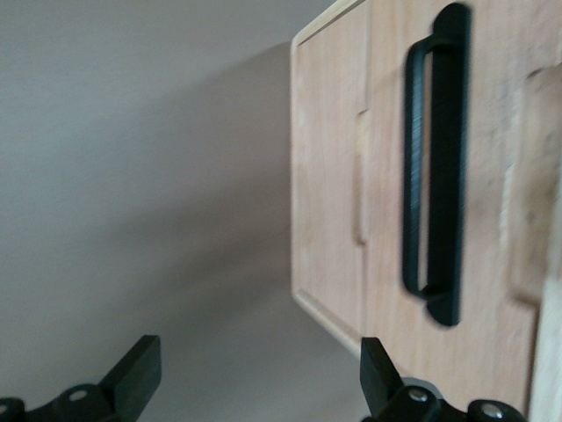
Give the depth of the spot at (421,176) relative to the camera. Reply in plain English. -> The depth of the spot at (421,176) is 22.5cm.
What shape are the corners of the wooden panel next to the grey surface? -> Slightly rounded
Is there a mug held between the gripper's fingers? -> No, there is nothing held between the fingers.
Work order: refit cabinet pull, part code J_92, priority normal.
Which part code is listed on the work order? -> J_92
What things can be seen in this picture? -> A wooden cabinet-like piece, a black handle, two black gripper fingers and a plain grey surface
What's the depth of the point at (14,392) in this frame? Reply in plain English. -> Seen from the camera, the point at (14,392) lies at a depth of 37.1cm.
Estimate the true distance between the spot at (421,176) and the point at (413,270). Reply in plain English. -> As the crow flies, the spot at (421,176) to the point at (413,270) is 6.3cm.
